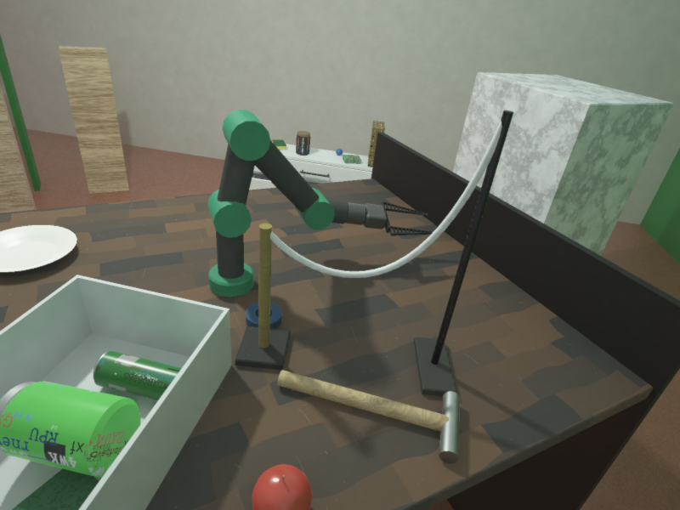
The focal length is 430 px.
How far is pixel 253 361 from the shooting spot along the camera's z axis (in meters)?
0.718

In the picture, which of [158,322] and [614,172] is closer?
[158,322]

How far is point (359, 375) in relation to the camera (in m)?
0.735

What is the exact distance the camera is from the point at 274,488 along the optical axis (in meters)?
0.491

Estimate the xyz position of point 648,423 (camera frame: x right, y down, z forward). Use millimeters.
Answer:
(1273, 695, 1787)

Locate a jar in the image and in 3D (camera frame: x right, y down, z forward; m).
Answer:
(66,426), at (-0.302, 0.189, 0.479)

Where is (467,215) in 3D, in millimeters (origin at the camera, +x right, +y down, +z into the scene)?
(333, -104, 1137)

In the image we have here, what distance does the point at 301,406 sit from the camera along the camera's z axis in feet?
2.191

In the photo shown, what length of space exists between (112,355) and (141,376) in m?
0.062

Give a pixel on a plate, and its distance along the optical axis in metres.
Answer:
(33, 246), 0.953 metres

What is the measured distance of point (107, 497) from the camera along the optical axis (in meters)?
0.432

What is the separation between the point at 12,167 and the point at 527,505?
2620mm

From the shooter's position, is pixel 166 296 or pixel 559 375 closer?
pixel 166 296

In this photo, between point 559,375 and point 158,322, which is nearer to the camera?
point 158,322

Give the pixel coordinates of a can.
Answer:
(133, 375)

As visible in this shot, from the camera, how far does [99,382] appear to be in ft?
2.073

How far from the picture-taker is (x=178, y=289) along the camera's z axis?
884 mm

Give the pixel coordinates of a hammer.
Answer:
(388,409)

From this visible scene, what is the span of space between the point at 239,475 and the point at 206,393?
12.8cm

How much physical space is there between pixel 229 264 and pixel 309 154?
1707mm

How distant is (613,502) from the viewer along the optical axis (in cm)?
147.7
